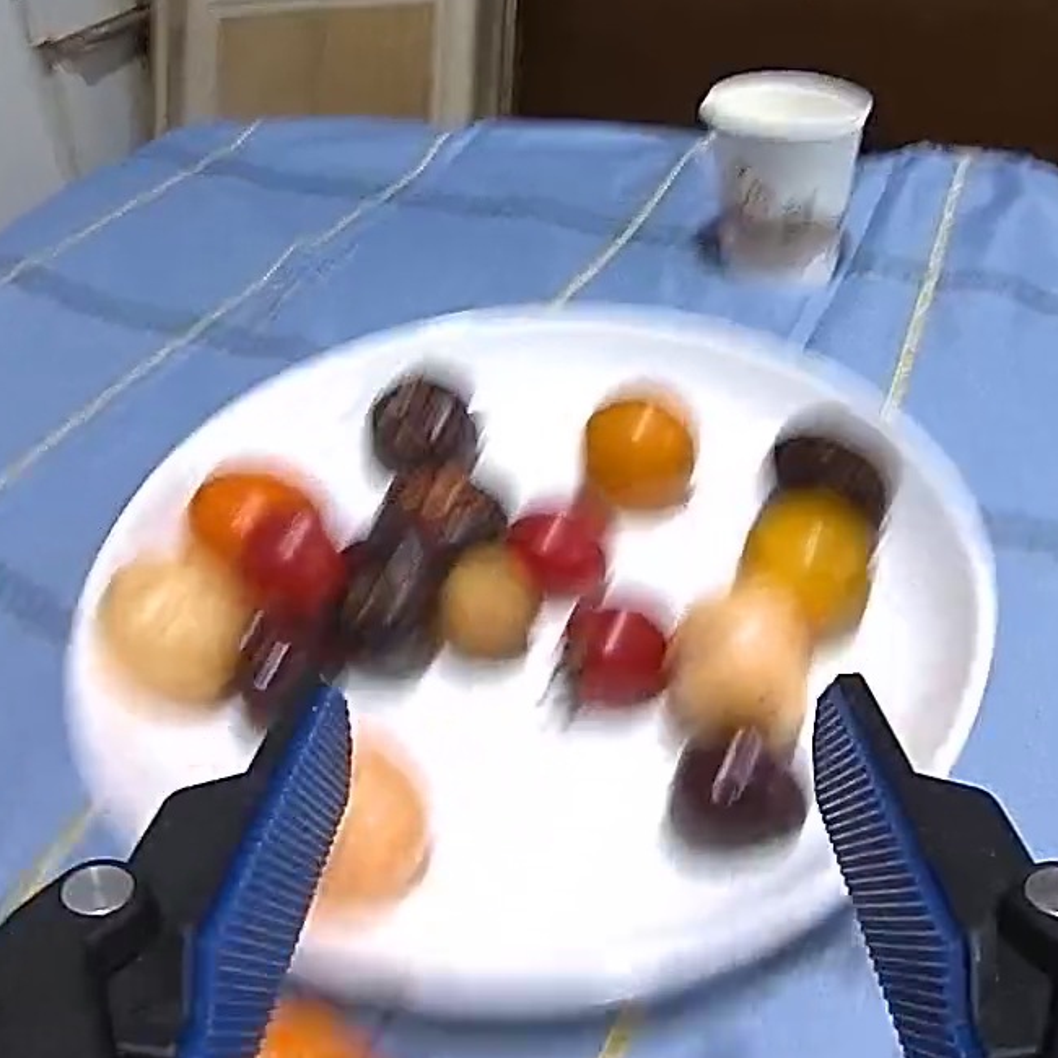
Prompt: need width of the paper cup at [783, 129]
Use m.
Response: 0.060 metres

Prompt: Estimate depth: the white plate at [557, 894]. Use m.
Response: 0.222 metres

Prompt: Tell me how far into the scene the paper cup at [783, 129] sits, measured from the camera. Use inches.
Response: 15.9 inches

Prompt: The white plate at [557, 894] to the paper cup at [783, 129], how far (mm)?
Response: 313 millimetres

